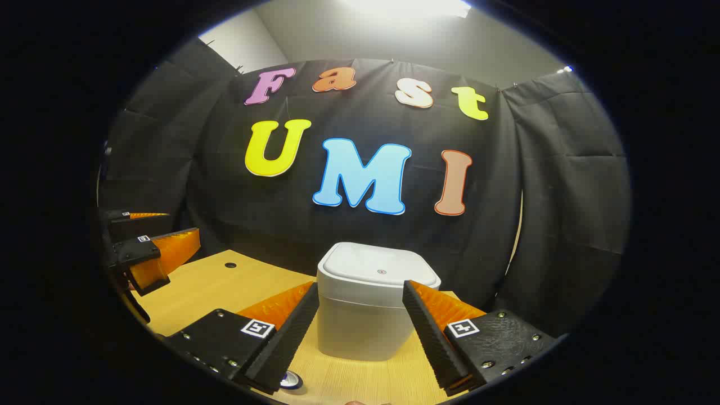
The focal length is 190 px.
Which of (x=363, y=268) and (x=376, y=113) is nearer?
(x=363, y=268)

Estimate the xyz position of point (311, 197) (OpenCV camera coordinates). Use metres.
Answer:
(-0.197, -0.050, 0.679)

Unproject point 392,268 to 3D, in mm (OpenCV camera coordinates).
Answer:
(54, 117, 291)

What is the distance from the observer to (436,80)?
64.5cm

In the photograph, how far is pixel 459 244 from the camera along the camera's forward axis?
2.276 feet

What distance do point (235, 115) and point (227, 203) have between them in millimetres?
541

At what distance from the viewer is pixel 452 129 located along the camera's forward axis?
0.644m

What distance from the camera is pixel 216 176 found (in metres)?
0.670

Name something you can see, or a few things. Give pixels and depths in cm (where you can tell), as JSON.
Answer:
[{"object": "white bin", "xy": [368, 326], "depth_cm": 23.8}, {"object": "wooden table", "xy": [197, 292]}]

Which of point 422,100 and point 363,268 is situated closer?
point 363,268

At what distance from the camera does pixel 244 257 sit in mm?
731

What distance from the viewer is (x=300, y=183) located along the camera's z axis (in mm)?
678

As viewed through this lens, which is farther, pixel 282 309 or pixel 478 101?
pixel 478 101

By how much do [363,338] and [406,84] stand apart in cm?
105.9

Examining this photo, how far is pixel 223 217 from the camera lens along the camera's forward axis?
70.1 cm

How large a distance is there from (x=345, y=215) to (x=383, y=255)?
34.1cm

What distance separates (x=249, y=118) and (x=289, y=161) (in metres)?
0.412

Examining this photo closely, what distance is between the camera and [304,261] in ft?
2.331
